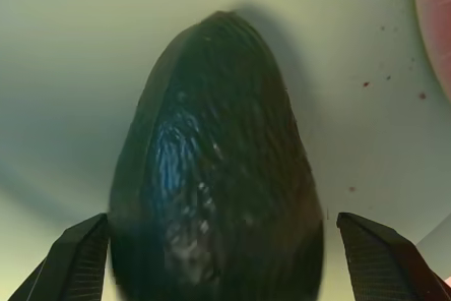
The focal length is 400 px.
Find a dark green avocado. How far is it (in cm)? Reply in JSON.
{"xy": [215, 226], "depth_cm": 9.4}
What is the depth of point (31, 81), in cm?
12.1
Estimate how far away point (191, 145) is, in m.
0.10
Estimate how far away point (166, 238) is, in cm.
9.7
